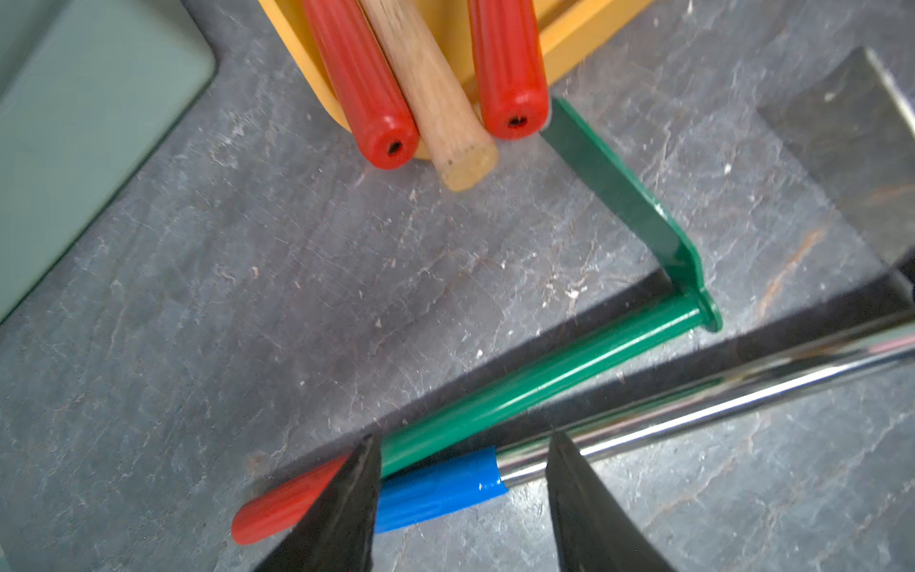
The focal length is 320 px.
Follow the gripper's pointing line: does it get within 4 centimeters of the small hoe? Return a boolean. False
Compute the displacement from the fingertips to the red-gripped handles in the end-effector frame. Answer in centimetres. Just the number. Use signs: + is right and up and forward. -4.3, 9.9, 8.9
gripper pushed 20 centimeters where it points... still short of the small hoe? Return a boolean. False
